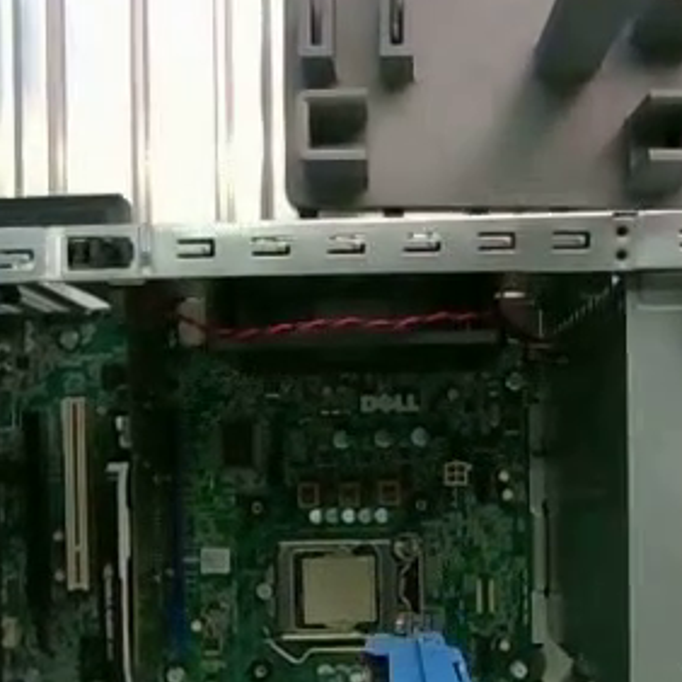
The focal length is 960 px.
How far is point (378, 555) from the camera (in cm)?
43.3
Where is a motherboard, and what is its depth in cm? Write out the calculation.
Location: (221, 516)
Endpoints: (0, 583), (529, 574)
Apparent size = sqrt((529 - 0)^2 + (583 - 574)^2) = 529 px
Physical size ≈ 24.2 cm
Depth = focal length * physical size / apparent size = 960 * 24.2 / 529 = 43.9 cm
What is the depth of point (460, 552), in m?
0.44
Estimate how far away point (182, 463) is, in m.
0.44
